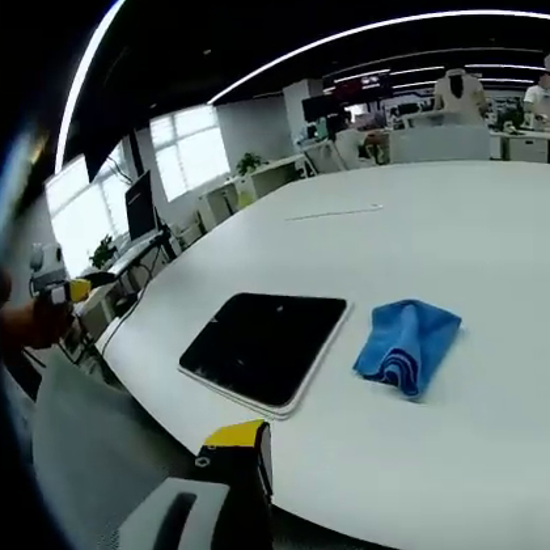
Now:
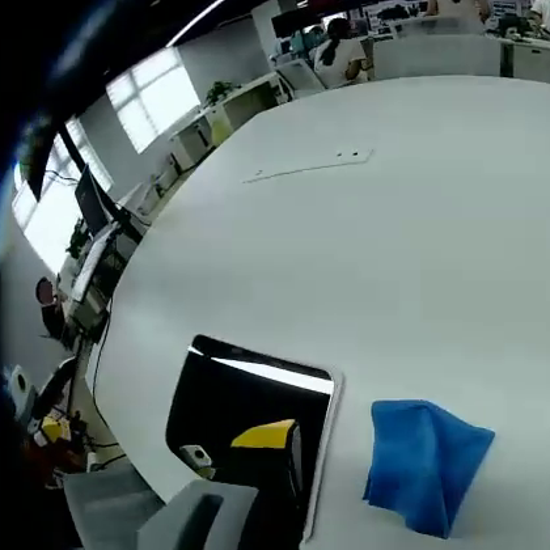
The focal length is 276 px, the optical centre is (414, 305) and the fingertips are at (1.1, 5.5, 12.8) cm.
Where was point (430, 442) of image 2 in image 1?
[413, 322]
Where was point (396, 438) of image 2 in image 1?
[387, 325]
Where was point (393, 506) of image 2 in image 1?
[378, 371]
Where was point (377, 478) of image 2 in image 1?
[367, 352]
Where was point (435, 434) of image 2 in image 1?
[417, 317]
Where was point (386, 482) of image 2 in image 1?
[374, 354]
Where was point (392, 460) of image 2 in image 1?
[381, 339]
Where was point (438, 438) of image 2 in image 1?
[419, 320]
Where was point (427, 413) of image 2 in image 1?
[413, 306]
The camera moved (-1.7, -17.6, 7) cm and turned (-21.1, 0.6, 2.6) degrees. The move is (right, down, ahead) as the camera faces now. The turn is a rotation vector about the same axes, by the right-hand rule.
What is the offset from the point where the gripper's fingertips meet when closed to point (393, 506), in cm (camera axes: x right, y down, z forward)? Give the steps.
Match in image 1: (378, 371)
Lens distortion: too large to triangulate
Estimated depth ≈ 16.1 cm
Right of the camera ≈ -1.5 cm
Down from the camera ≈ 14.5 cm
Offset = (right, down, depth) − fingertips = (-1.5, 14.5, 16.1) − (1.1, 5.5, 12.8) = (-2.6, 9.0, 3.3) cm
Would the fingertips close on that exact spot? no
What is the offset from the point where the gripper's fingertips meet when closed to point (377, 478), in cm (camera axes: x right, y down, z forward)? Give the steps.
Match in image 1: (367, 352)
Lens distortion: too large to triangulate
Estimated depth ≈ 17.3 cm
Right of the camera ≈ -2.7 cm
Down from the camera ≈ 12.7 cm
Offset = (right, down, depth) − fingertips = (-2.7, 12.7, 17.3) − (1.1, 5.5, 12.8) = (-3.8, 7.2, 4.5) cm
Would the fingertips close on that exact spot? no
